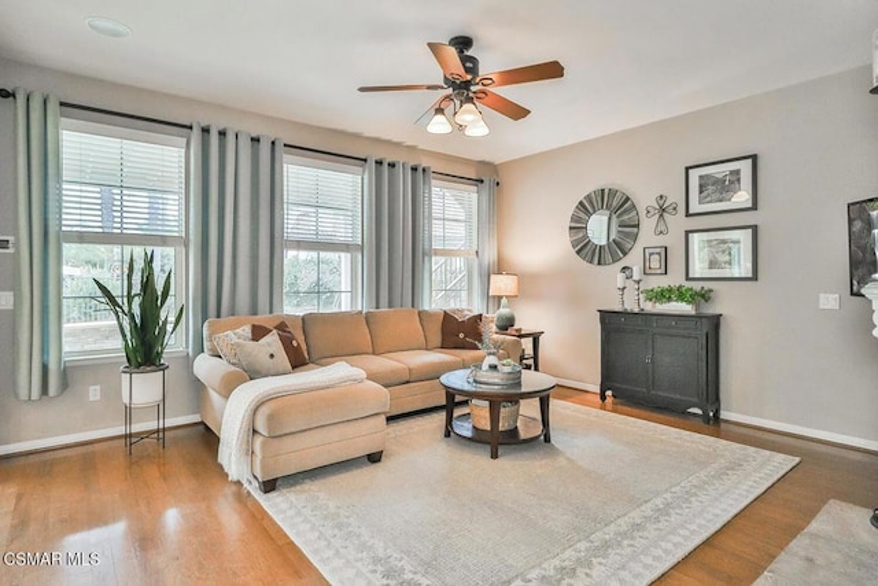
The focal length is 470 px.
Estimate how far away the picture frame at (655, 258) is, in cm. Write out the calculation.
Endpoints: (655, 245), (655, 275)
Actual size: about 30.1 cm
Size in the image = 275 - 245 = 30 px
Distance from the camera = focal length * actual size / size in the image = 470 * 30.1 / 30 = 471.6 cm
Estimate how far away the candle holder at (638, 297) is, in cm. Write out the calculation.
Endpoints: (637, 279), (638, 311)
Actual size: about 33.5 cm
Size in the image = sqrt((638 - 637)^2 + (311 - 279)^2) = 32 px
Distance from the camera = focal length * actual size / size in the image = 470 * 33.5 / 32 = 492.0 cm
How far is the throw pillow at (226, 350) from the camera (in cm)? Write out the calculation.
Endpoints: (238, 327), (238, 367)
Actual size: about 29.2 cm
Size in the image = 367 - 327 = 40 px
Distance from the camera = focal length * actual size / size in the image = 470 * 29.2 / 40 = 343.1 cm
